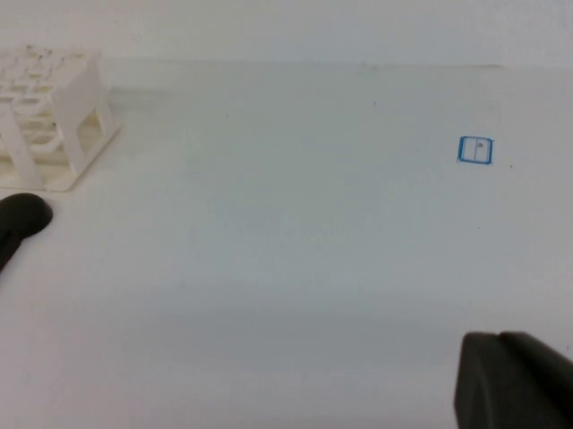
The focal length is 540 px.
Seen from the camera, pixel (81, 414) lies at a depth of 0.29 m.
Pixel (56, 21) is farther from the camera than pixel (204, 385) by 0.30 m.
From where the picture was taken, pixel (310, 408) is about 0.28 m away.
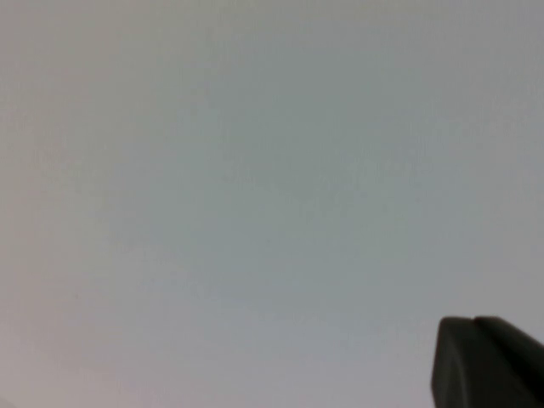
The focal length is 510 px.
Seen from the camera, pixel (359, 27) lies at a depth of 0.38 m.
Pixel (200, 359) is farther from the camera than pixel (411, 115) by 0.12 m.
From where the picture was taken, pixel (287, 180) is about 0.43 m away.
